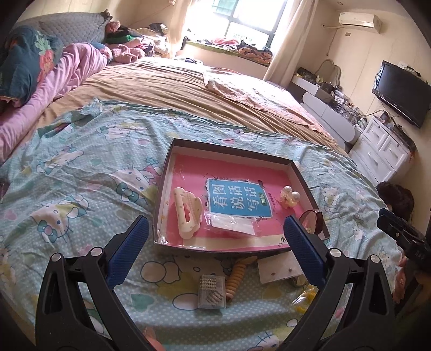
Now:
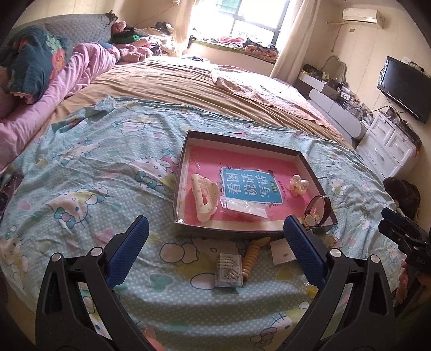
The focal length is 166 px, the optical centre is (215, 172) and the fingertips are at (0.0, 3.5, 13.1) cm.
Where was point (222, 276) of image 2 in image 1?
[204, 298]
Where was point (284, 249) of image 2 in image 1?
[272, 267]
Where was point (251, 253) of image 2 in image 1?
[237, 272]
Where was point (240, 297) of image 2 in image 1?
[224, 319]
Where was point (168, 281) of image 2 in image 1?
[150, 301]
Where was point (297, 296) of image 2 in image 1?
[285, 315]
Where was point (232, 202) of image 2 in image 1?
[217, 219]
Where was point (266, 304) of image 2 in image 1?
[251, 324]
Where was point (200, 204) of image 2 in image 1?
[181, 221]
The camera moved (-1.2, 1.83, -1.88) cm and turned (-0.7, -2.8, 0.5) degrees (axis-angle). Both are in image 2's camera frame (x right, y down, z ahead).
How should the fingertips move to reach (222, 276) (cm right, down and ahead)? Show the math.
Match in image 1: (204, 298)
Lens distortion: too large to triangulate
Depth ~ 16.9 cm
Right of the camera ~ 0.8 cm
Down from the camera ~ 12.4 cm
Offset = (right, down, depth) - fingertips = (0.8, 12.4, 16.9) - (0.0, 3.5, 13.1) = (0.8, 8.9, 3.8) cm
If I closed now, would that point be between the fingertips? no
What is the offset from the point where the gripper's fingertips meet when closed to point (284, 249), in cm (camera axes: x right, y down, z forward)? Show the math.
Match in image 1: (272, 267)
Lens distortion: too large to triangulate
Depth ~ 21.6 cm
Right of the camera ~ 10.5 cm
Down from the camera ~ 11.6 cm
Offset = (right, down, depth) - fingertips = (10.5, 11.6, 21.6) - (0.0, 3.5, 13.1) = (10.5, 8.1, 8.5) cm
If I closed now, would that point be between the fingertips? no
